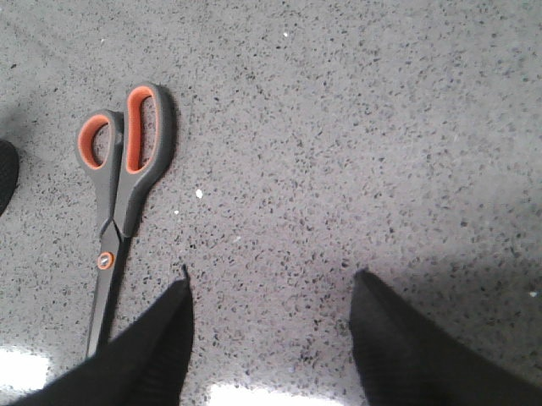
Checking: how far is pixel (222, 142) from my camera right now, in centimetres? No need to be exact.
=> 25 centimeters
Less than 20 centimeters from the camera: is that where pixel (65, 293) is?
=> No
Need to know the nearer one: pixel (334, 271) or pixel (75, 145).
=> Pixel (334, 271)
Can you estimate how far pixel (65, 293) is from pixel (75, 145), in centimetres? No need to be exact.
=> 10 centimeters
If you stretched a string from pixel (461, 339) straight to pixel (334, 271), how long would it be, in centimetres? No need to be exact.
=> 6 centimeters
